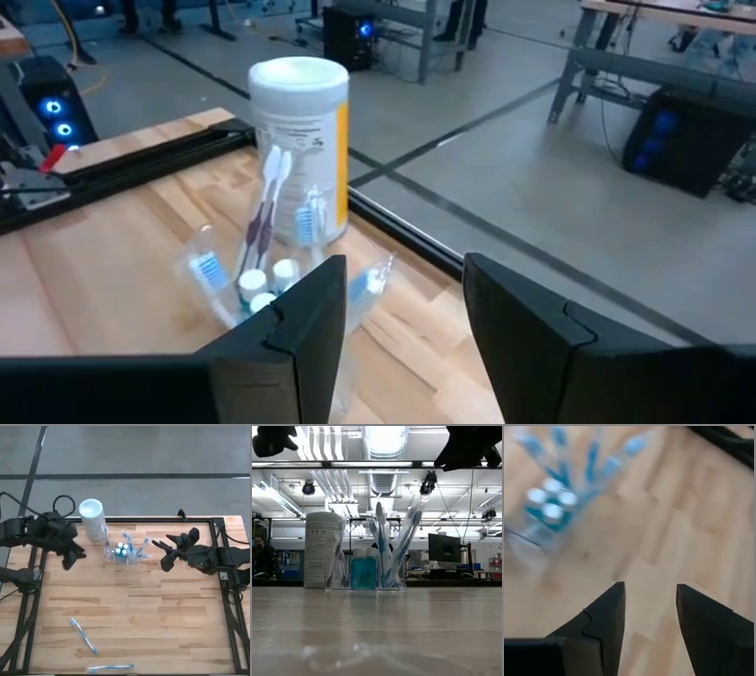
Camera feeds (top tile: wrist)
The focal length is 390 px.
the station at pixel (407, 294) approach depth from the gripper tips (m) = 0.29
